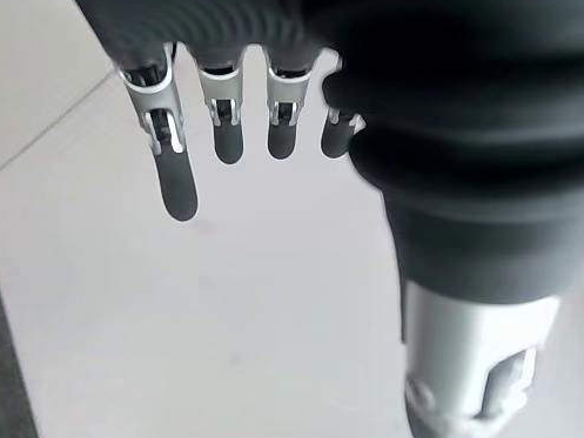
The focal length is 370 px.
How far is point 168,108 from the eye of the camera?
12.4cm

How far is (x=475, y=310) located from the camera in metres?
0.07

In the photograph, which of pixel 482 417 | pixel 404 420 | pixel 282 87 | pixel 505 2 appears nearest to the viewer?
pixel 505 2

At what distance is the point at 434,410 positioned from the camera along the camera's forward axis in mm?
81

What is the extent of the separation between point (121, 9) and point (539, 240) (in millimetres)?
83

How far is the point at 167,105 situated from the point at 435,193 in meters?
0.10

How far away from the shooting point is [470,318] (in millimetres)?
67

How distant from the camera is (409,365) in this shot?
84 mm

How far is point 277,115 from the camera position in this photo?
0.507 ft

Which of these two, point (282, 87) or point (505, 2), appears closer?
point (505, 2)

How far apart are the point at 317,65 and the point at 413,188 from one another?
22.9cm

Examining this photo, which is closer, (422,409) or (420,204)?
(420,204)

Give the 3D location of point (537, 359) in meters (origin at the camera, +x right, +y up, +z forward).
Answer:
(0.136, -0.078, 0.204)

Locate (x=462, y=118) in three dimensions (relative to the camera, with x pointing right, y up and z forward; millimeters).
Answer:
(23, 14, 51)

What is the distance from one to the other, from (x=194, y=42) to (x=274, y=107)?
77mm

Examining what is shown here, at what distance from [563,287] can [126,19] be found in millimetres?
94

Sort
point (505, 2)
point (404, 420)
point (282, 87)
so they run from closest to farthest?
point (505, 2) < point (282, 87) < point (404, 420)

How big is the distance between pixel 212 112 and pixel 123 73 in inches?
2.01

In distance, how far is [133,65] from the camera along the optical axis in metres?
0.10

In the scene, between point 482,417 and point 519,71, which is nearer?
point 519,71

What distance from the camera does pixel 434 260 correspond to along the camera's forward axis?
0.06 meters

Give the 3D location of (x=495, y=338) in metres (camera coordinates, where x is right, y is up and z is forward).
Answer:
(0.037, -0.022, 0.068)

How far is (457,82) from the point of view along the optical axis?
50 mm
